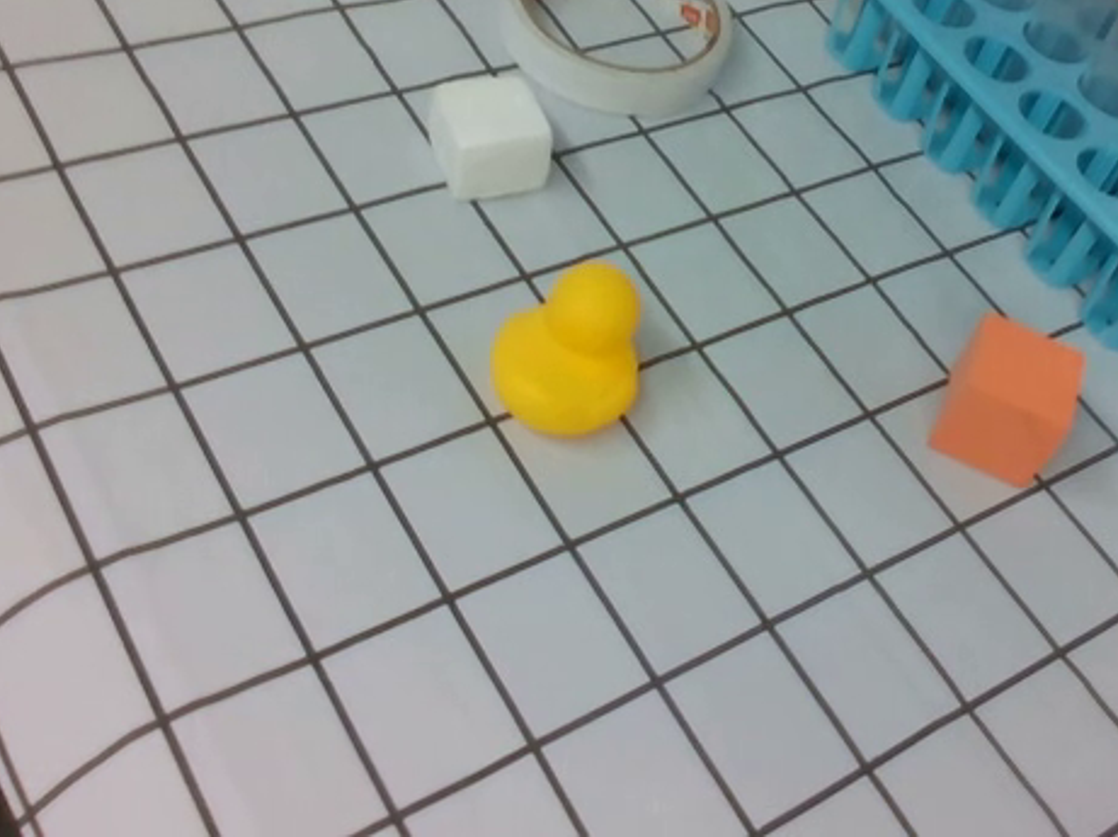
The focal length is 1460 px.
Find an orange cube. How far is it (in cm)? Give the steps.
Position in the image: (1005, 396)
Opposite edges: (977, 468), (1043, 336)
Size in pixels = √((1043 - 977)² + (468 - 336)²) = 148 px
Physical size ≈ 4.9 cm
Depth = focal length × physical size / size in pixels = 1460 × 4.9 / 148 = 48.3 cm
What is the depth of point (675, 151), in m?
0.561
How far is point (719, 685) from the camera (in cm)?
41.3
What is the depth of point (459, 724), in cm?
38.9
